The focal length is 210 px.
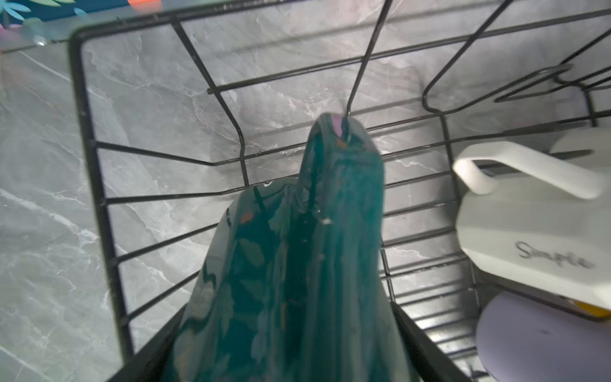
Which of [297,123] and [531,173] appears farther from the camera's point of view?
[297,123]

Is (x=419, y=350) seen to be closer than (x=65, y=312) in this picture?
Yes

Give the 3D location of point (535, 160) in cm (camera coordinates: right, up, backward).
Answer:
(14.6, 1.8, -12.9)

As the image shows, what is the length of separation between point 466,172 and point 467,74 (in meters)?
0.12

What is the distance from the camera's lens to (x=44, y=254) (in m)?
0.21

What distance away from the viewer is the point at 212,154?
0.703 ft

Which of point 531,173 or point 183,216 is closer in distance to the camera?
point 531,173

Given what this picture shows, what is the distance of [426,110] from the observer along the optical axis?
219 millimetres

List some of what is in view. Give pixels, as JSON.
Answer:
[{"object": "dark green mug", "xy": [314, 231]}]

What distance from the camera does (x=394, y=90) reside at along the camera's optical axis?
0.22 m

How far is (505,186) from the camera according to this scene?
0.16 metres

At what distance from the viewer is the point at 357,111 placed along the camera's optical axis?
0.714 feet

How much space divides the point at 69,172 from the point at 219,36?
19.7 cm

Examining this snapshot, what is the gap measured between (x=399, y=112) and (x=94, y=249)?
33.2cm

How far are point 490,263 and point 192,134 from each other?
28.1 cm

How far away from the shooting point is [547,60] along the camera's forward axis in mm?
223

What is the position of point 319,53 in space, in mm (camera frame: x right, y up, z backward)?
(27, 134, -218)

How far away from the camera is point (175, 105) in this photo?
0.21 meters
